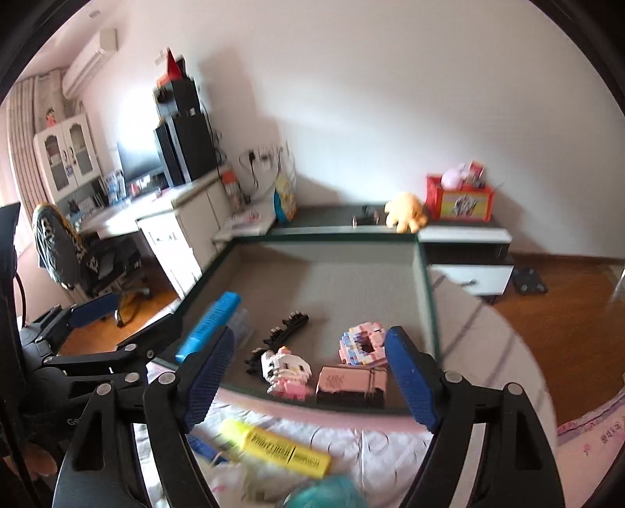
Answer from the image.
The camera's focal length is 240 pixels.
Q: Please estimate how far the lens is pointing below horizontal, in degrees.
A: 35°
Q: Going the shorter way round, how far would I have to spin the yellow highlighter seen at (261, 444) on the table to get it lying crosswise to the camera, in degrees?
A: 18°
